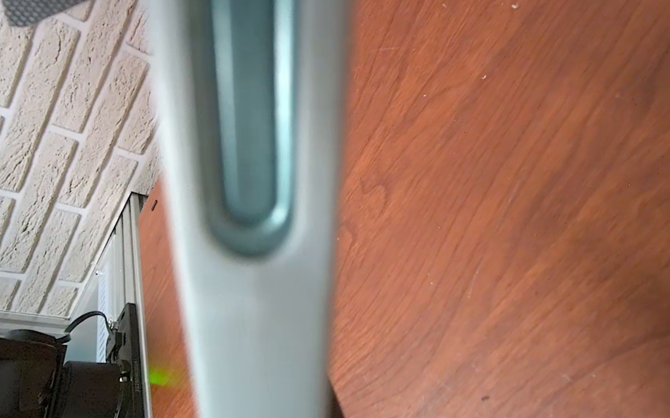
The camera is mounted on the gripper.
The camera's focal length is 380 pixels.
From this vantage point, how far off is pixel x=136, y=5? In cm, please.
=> Roughly 45.7 centimetres.
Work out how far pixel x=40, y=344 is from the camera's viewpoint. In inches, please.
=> The depth is 13.8 inches.
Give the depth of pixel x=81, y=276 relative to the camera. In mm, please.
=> Depth: 650 millimetres.
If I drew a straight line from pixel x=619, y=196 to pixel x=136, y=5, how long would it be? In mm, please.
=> Close to 533 millimetres.
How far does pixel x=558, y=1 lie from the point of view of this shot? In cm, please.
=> Its depth is about 18.0 centimetres.
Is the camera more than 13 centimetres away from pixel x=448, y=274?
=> Yes.
